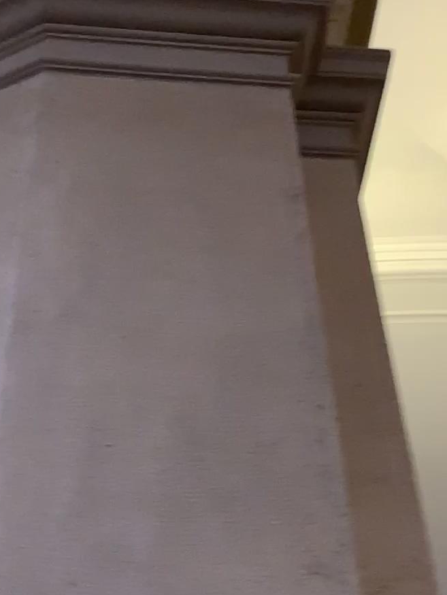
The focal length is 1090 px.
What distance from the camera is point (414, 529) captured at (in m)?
1.87

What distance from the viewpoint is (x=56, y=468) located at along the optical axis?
1.66 metres

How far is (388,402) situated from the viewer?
2094mm

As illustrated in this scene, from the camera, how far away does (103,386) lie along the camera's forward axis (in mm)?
1793

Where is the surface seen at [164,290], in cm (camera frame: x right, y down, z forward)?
(-11, -1, 198)

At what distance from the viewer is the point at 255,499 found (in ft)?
5.41

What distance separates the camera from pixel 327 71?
271cm

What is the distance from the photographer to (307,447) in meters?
1.72

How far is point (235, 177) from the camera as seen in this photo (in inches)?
88.3

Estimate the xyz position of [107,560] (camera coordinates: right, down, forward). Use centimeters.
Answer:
(-17, 38, 155)

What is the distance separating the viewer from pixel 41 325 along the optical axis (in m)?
1.88

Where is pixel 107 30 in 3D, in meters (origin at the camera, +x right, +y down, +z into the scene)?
(-0.27, -0.61, 2.57)
